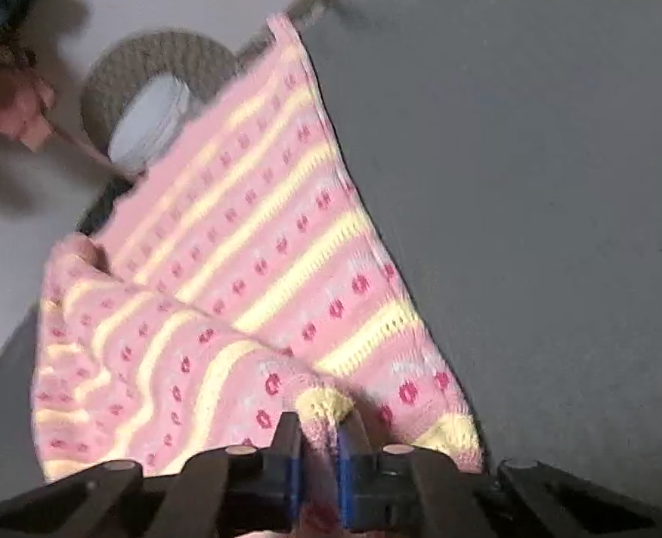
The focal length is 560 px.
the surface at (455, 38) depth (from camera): 21.8 cm.
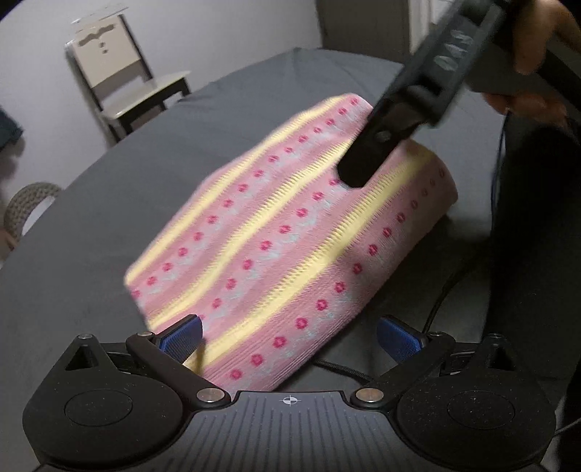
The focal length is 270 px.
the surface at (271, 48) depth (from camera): 179.1 cm.
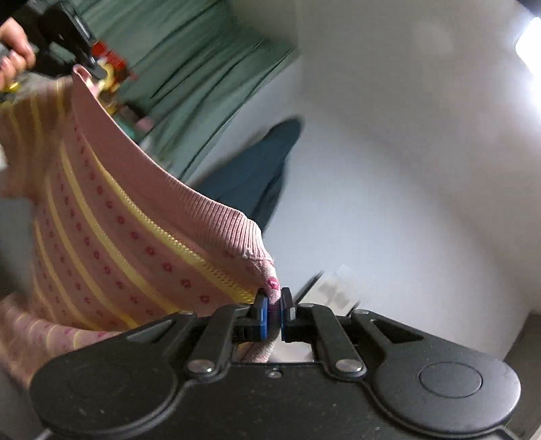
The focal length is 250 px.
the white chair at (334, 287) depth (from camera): 169.6 cm.
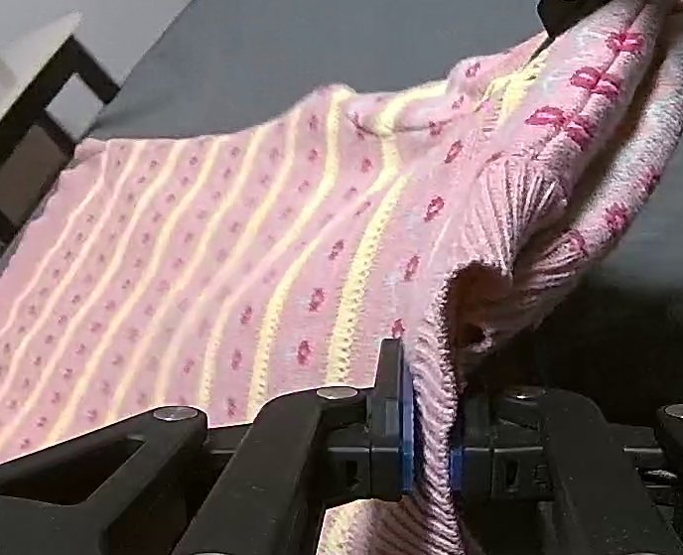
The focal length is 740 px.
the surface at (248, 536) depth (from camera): 7.4 cm.
